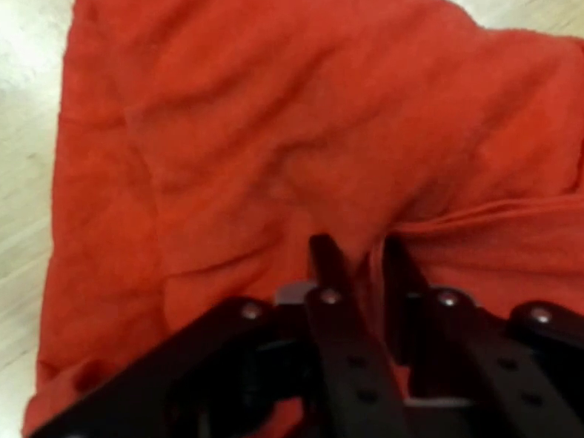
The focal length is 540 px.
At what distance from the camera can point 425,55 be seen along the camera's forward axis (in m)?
0.15

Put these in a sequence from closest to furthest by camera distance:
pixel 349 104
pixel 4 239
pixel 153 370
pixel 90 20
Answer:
pixel 153 370 < pixel 349 104 < pixel 90 20 < pixel 4 239

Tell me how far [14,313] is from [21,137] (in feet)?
0.22

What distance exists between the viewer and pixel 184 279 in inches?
7.26

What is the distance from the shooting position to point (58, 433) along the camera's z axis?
0.08 meters

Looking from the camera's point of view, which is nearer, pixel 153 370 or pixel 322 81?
pixel 153 370

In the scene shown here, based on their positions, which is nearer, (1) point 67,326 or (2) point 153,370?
(2) point 153,370

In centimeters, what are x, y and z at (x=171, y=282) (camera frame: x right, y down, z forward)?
(-4.2, 2.2, 18.6)

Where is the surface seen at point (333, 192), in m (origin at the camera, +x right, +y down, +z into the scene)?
(0.012, -0.008, 0.158)

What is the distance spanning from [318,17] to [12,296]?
0.493ft

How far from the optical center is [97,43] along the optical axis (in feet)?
0.56

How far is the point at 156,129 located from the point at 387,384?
0.11m

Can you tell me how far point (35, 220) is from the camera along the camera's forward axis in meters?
0.20

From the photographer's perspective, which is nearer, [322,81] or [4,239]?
[322,81]

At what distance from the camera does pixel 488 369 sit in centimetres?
9.6

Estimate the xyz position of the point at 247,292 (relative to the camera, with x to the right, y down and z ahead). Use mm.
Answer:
(-15, 25, 184)

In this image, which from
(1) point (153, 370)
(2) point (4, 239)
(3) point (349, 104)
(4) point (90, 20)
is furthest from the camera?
(2) point (4, 239)

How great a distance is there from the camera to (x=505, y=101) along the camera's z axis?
0.15 m

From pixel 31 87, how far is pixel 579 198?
0.581 ft

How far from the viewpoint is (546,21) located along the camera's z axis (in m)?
0.20

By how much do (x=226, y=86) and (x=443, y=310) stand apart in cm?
8.5

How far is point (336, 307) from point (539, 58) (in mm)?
93

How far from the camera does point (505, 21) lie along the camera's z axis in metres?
0.20
